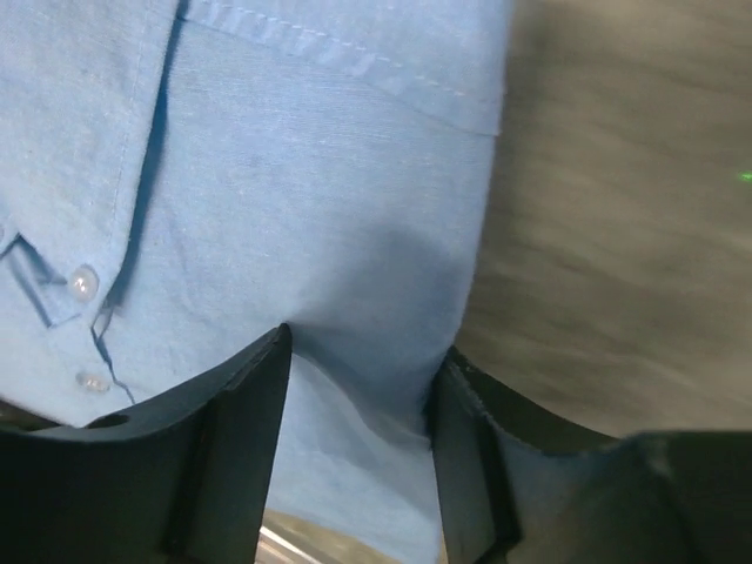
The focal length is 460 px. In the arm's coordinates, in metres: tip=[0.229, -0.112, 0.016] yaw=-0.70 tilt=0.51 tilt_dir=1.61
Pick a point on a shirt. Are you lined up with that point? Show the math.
Shirt: at (228, 169)
Spot straight below the gripper: (356, 339)
Error right in the picture: about -0.048 m
Error up in the picture: about 0.049 m
Picture right, in the arm's axes = (cos(yaw), sin(yaw)) = (cos(-0.70), sin(-0.70)) = (0.765, -0.644)
Picture up, in the arm's axes = (-sin(yaw), cos(yaw)) = (0.644, 0.765)
Move = error right * picture right + error up * picture up = -0.048 * (0.765, -0.644) + 0.049 * (0.644, 0.765) = (-0.005, 0.068) m
Target = tip + move = (0.229, -0.112) + (-0.005, 0.068) = (0.224, -0.044) m
Distance to move = sqrt((-0.005)^2 + 0.068^2) = 0.068 m
Lined up (within 0.02 m)? 0.068 >= 0.02, so no
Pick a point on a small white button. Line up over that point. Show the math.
Small white button: at (85, 282)
Spot straight below the gripper: (356, 339)
Error right in the picture: about -0.128 m
Error up in the picture: about -0.007 m (measured in the arm's xy plane; from this camera angle, the point appears above the landing spot)
Picture right, in the arm's axes = (cos(yaw), sin(yaw)) = (cos(-0.70), sin(-0.70)) = (0.765, -0.644)
Picture up, in the arm's axes = (-sin(yaw), cos(yaw)) = (0.644, 0.765)
Move = error right * picture right + error up * picture up = -0.128 * (0.765, -0.644) + (-0.007) * (0.644, 0.765) = (-0.102, 0.077) m
Target = tip + move = (0.229, -0.112) + (-0.102, 0.077) = (0.127, -0.035) m
Distance to move = sqrt((-0.102)^2 + 0.077^2) = 0.128 m
Lined up before moving (within 0.02 m)? 0.128 >= 0.02, so no
